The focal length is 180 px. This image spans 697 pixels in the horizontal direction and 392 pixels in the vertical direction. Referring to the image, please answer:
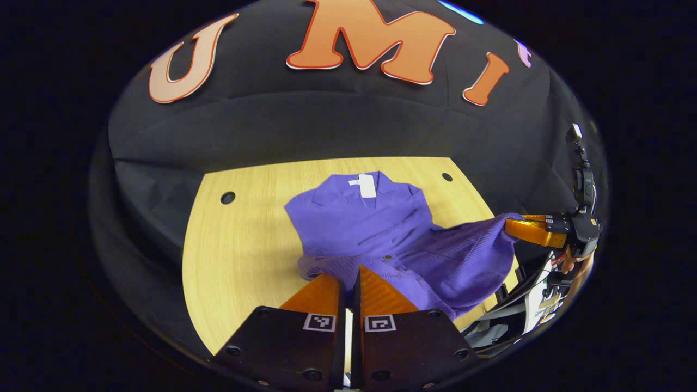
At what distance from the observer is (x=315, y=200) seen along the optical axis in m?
0.373

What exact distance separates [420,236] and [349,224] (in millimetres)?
158

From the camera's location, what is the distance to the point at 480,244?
184mm

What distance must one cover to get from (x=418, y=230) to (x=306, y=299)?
0.322m

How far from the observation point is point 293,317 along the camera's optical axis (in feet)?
0.199

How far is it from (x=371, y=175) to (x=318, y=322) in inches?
16.89

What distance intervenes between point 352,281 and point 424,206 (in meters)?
0.342

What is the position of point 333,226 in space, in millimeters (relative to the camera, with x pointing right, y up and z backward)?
(-29, -58, -334)

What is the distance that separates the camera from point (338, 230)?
32.9 cm

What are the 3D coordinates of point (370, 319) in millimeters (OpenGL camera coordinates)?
(10, -61, -61)

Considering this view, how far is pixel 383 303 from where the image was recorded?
0.262 ft

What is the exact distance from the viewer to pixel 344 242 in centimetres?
31.7

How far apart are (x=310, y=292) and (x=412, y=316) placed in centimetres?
6.3

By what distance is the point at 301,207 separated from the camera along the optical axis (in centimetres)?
37.2

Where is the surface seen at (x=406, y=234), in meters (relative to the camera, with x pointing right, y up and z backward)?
(0.124, -0.082, -0.351)

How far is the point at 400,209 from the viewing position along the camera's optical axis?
0.382m

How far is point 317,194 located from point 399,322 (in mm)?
360

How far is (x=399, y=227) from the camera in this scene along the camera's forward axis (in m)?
0.352
